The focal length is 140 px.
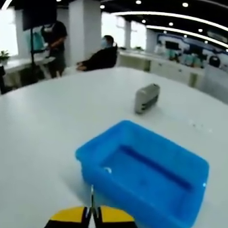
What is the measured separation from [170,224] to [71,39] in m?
3.79

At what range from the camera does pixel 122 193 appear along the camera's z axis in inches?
5.70

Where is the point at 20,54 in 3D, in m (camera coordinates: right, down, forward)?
(-2.251, -1.636, 2.817)

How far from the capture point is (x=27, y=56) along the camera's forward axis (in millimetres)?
2971

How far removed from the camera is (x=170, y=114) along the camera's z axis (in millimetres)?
432

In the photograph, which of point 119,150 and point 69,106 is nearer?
point 119,150

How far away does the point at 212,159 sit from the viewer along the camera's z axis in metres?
0.26

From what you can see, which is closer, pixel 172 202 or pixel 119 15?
pixel 172 202

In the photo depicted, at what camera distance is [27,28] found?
1178mm

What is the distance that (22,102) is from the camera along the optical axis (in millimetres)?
434

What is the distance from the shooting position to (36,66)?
1.72 m

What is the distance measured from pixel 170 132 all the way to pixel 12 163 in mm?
361

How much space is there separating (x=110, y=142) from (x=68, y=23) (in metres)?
4.23

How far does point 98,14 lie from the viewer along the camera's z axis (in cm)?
298.0

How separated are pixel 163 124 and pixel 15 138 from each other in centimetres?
36.7

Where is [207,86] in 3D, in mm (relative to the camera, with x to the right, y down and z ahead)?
(956, -309, 1193)

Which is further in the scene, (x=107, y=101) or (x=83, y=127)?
(x=107, y=101)
